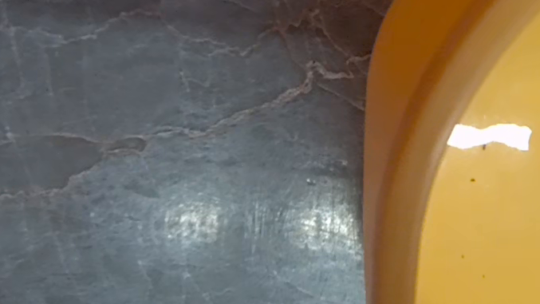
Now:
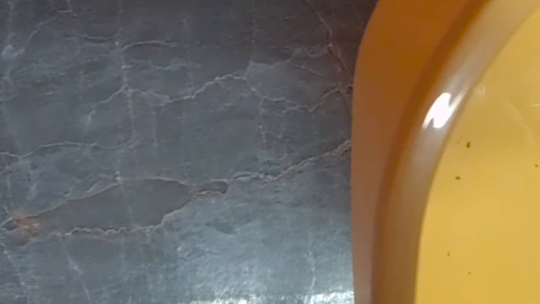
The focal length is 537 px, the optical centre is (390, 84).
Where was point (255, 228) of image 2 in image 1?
[182, 190]
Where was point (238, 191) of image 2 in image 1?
[158, 148]
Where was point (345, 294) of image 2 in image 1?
[291, 260]
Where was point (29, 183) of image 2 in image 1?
out of view
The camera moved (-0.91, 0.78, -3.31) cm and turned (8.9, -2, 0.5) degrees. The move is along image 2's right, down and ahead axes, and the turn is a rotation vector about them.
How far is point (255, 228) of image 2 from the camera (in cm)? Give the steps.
Same point in image 1: (182, 190)
Lens distortion: small, but non-square pixels can throw off triangulation
Depth by eye ~ 19.2 cm
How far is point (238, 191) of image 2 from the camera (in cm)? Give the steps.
Same point in image 1: (158, 148)
Lens distortion: small, but non-square pixels can throw off triangulation
Depth by eye ~ 19.1 cm
